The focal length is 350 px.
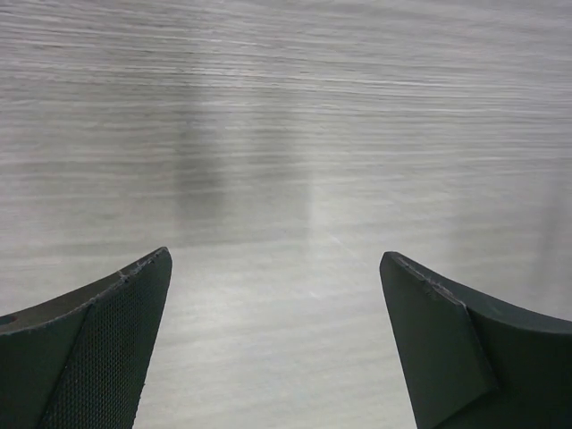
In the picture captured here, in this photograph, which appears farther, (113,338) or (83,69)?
(83,69)

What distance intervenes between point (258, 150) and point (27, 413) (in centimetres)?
17.7

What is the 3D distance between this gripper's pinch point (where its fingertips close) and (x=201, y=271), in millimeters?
92

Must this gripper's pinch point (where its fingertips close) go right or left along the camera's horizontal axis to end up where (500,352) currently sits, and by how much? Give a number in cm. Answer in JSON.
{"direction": "right", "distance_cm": 4.7}

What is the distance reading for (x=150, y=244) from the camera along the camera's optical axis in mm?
212

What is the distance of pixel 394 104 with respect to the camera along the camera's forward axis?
9.58 inches

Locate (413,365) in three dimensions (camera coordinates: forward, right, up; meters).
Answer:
(0.116, 0.042, -0.050)

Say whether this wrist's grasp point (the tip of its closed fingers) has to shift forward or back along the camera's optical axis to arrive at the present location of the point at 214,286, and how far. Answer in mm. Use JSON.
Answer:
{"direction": "forward", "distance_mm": 79}

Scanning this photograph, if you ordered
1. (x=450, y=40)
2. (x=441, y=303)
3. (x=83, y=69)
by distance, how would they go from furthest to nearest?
(x=450, y=40), (x=83, y=69), (x=441, y=303)

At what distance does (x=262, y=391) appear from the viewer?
25.3cm

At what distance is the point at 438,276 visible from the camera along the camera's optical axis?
113 millimetres

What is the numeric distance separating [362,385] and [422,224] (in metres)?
0.14

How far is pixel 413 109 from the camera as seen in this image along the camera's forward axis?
0.815 ft

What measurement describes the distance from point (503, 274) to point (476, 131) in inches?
5.04

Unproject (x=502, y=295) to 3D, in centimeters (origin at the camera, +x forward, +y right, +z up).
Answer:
(30.7, 19.0, -7.0)

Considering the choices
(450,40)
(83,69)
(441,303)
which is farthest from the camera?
(450,40)

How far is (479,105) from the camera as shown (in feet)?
0.87

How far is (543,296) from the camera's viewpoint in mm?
323

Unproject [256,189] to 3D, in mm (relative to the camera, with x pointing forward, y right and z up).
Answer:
(226, -19, 18)

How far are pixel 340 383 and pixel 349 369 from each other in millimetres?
13

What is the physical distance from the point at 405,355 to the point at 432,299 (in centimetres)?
3.3

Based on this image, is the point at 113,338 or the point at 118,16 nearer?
the point at 113,338

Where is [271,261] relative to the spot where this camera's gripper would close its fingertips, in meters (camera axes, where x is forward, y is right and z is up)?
(0.088, -0.007, -0.012)

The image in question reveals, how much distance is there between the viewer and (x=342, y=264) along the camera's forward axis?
0.832ft

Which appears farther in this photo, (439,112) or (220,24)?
(439,112)

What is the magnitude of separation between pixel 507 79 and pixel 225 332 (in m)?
0.28

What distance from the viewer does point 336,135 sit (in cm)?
23.5
